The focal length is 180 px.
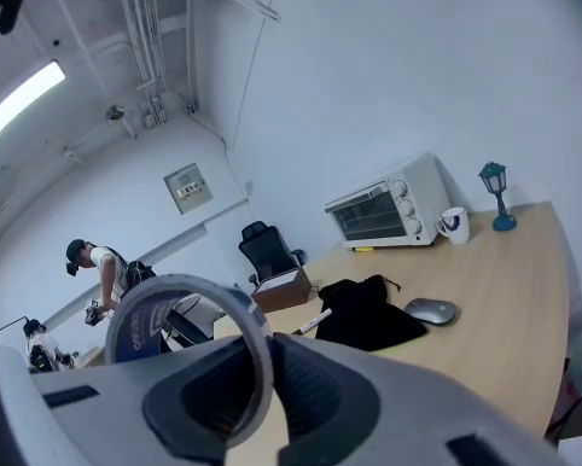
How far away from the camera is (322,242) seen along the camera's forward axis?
61.82 inches

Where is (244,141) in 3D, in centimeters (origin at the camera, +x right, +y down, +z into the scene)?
(-46.5, -96.5, 176.8)

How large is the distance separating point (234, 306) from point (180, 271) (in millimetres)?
2303

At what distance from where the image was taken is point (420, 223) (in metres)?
0.511

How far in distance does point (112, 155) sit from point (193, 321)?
250.3cm

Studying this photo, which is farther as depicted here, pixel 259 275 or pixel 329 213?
pixel 259 275

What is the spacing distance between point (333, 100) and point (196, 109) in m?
2.342

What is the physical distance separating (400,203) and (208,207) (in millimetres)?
2108

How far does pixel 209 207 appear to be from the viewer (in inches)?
83.76

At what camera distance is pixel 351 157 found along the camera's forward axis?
0.907 metres

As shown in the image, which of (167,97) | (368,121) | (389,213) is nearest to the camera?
(389,213)

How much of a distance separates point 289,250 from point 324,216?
0.985 meters

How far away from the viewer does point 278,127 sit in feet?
4.050

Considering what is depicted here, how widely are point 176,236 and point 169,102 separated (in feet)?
5.843

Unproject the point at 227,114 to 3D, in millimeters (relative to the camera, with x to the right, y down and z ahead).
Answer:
(-652, -1316, 1727)

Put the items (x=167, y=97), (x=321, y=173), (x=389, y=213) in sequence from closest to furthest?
(x=389, y=213) → (x=321, y=173) → (x=167, y=97)

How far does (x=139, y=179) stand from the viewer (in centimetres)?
179.8

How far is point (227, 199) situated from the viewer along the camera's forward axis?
7.292 ft

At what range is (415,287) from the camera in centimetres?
41.6

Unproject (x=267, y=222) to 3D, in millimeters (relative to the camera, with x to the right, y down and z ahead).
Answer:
(-296, -133, 2294)

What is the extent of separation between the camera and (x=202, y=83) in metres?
1.694

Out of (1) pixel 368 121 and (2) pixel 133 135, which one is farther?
(2) pixel 133 135

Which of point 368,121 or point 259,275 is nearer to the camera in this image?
point 368,121
